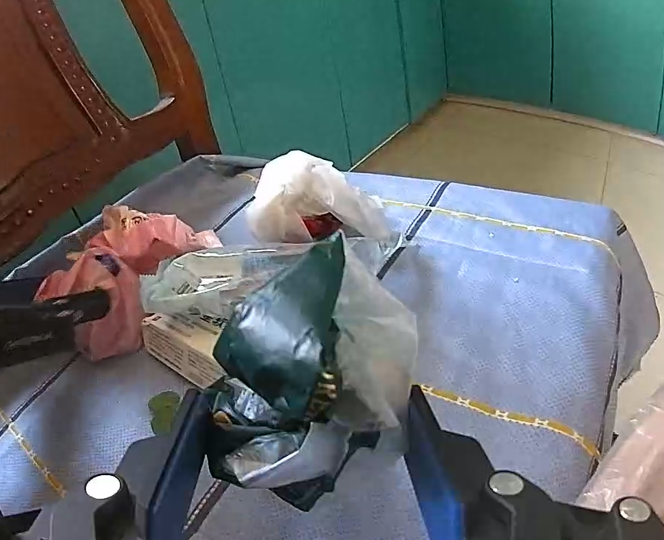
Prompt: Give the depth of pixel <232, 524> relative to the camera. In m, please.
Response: Roughly 0.177 m.

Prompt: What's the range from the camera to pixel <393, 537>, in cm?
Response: It's roughly 16.2 cm from the lens.

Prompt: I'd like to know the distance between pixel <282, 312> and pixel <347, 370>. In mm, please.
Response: Best guess: 20 mm.

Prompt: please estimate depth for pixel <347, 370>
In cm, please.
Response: It's 10.1 cm away.

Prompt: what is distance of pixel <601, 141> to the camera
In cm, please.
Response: Approximately 134.3 cm.

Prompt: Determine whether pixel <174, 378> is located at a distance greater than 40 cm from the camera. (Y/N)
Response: N

